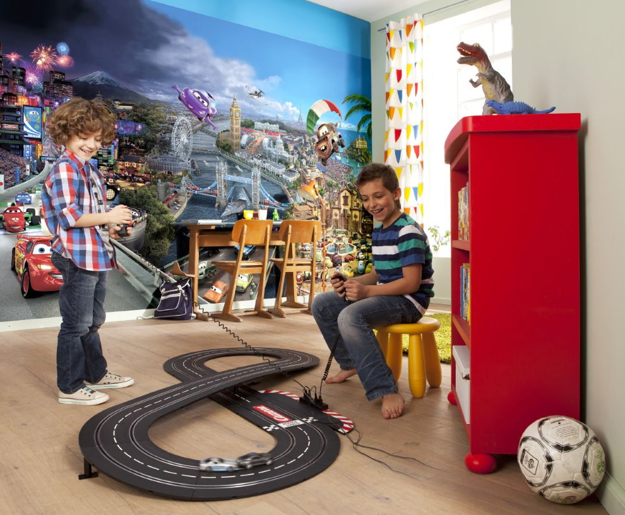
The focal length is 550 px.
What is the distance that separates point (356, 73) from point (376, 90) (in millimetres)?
279

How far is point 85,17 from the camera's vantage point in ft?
13.0

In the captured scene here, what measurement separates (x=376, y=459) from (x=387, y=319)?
576mm

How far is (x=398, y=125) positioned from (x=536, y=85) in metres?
3.32

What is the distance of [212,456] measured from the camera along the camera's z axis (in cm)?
155

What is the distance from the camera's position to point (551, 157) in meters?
1.38

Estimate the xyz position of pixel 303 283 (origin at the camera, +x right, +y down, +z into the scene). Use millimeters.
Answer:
(-88, 251, 5246)

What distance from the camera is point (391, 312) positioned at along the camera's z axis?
1.97m

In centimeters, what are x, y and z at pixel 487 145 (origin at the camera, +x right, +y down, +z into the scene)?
(44, -29, 139)

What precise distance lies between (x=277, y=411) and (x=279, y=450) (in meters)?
0.33

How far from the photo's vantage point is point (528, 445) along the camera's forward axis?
1.25m

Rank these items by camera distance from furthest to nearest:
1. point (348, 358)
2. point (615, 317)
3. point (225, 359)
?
1. point (225, 359)
2. point (348, 358)
3. point (615, 317)

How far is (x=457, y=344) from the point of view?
6.75 feet

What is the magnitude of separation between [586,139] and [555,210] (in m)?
0.19

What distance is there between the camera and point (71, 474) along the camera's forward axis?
1.43 m

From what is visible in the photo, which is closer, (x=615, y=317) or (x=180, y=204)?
(x=615, y=317)

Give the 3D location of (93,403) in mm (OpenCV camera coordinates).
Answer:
(-806, 537, 2012)

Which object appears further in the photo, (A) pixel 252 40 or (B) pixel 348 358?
(A) pixel 252 40

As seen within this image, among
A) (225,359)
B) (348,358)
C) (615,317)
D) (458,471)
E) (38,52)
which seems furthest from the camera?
(38,52)

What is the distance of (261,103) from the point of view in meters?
4.93

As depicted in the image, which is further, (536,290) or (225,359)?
(225,359)

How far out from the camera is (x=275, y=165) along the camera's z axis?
507cm

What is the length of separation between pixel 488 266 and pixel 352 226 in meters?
4.26
